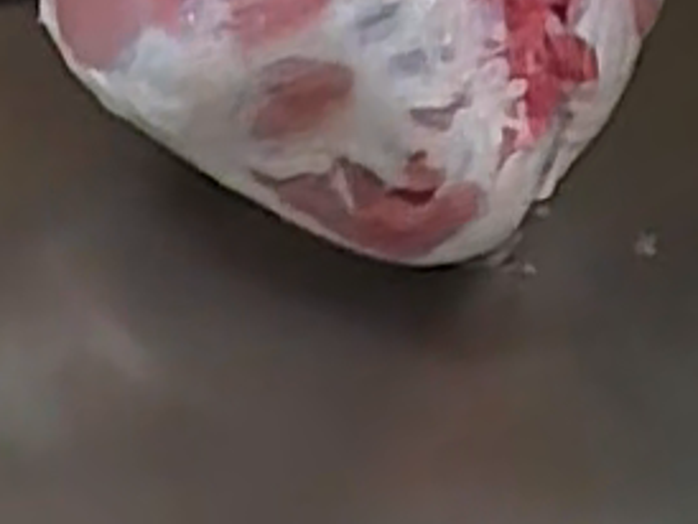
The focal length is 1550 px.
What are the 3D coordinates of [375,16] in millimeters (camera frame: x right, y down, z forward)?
(14, -133, 834)

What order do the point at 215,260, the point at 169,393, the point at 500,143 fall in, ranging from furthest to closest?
the point at 169,393 → the point at 215,260 → the point at 500,143

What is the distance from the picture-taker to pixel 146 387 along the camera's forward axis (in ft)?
3.98

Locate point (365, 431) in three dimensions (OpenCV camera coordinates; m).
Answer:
(0.012, 0.123, 1.133)

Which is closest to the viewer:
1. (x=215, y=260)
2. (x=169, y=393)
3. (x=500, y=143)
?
(x=500, y=143)

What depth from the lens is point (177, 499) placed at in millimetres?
1286

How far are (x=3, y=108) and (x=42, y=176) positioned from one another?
0.06 metres

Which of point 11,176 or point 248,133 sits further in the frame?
point 11,176

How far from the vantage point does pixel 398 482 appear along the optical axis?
3.792 feet

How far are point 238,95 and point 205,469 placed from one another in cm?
46.7

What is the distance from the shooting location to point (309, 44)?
0.84 metres

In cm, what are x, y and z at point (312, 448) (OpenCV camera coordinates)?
(-2.8, 14.1, 116.8)

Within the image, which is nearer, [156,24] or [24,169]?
[156,24]

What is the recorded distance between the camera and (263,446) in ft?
3.88

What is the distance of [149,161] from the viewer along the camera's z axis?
1040 millimetres

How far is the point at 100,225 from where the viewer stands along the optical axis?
3.632 ft

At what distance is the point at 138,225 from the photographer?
42.70 inches

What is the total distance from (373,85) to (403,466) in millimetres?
394

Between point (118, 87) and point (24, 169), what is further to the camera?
point (24, 169)

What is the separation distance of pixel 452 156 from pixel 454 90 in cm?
3.8

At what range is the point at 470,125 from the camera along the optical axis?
827 millimetres

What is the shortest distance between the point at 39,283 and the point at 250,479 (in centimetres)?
22.5

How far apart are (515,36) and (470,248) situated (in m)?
0.13
